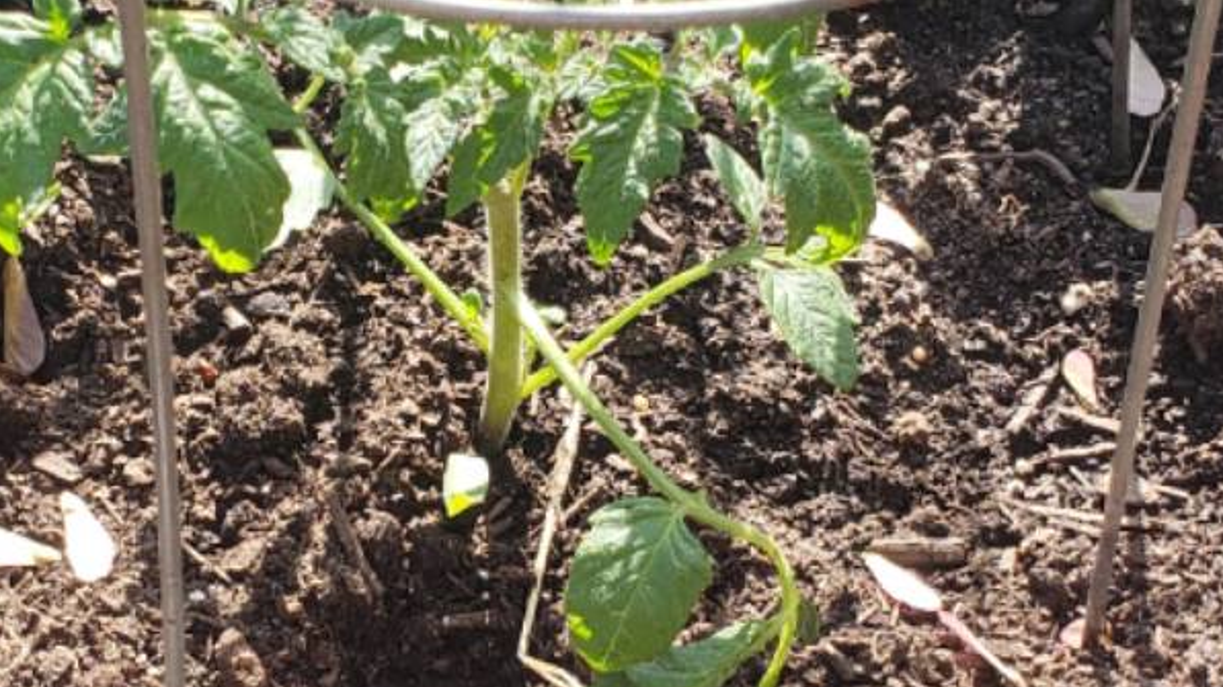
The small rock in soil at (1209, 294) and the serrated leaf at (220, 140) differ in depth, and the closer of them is the serrated leaf.
